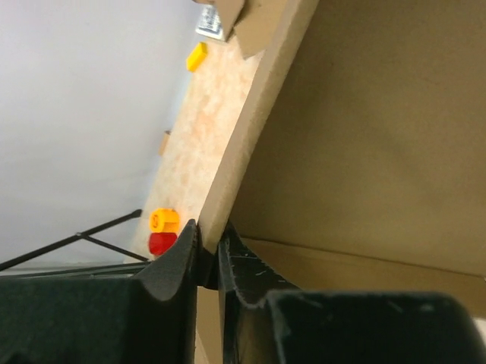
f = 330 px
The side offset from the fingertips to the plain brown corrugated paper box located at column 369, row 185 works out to 73 mm to the right.
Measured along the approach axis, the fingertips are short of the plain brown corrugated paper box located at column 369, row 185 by 15 mm.
